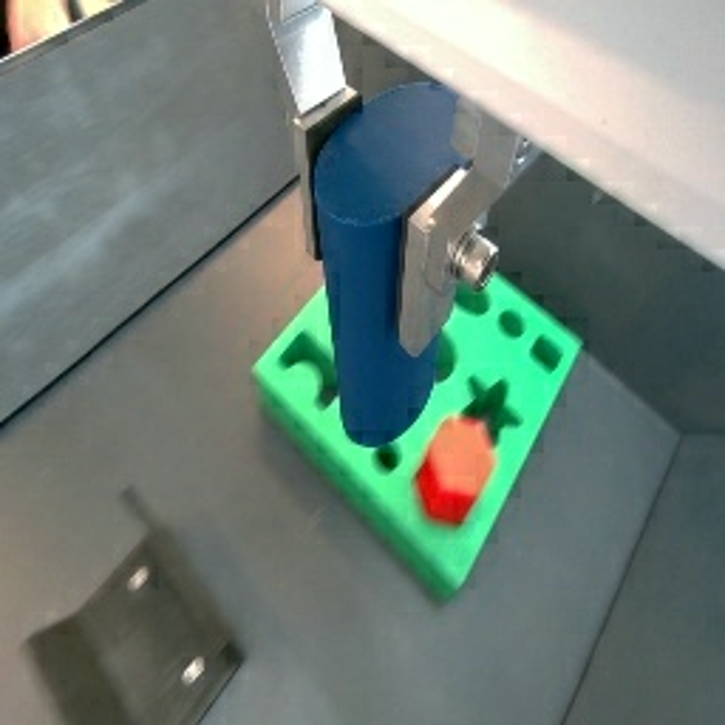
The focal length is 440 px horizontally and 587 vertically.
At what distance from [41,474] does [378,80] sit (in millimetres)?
492

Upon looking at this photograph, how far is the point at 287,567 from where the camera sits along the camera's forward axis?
390 mm

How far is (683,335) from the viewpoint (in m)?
0.427

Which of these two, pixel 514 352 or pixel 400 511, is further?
pixel 514 352

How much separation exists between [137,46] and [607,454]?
59.9cm

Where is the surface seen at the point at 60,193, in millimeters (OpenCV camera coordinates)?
(-299, -129, 446)

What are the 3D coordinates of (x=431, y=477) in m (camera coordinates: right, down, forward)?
(0.058, 0.065, 0.333)

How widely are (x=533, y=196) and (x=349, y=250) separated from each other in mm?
422

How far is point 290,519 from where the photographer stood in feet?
1.338

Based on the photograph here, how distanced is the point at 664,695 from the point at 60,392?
56.6 centimetres

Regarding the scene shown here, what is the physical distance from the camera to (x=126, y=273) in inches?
18.89

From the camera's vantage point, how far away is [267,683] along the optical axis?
35.4cm

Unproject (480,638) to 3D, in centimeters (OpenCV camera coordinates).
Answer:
(10.7, 17.7, 37.4)

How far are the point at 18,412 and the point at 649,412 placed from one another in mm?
654

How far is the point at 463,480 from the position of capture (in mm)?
323

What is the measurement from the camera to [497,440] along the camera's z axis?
15.76 inches

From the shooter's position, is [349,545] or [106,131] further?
[106,131]

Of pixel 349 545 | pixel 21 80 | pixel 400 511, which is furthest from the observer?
pixel 21 80

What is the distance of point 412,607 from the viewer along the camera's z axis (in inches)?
15.04

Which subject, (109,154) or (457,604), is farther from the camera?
(109,154)

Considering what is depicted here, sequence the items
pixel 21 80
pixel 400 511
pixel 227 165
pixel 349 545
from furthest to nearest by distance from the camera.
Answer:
1. pixel 227 165
2. pixel 21 80
3. pixel 349 545
4. pixel 400 511

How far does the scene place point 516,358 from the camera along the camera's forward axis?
0.431 meters

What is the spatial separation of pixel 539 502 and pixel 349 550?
7.36 inches
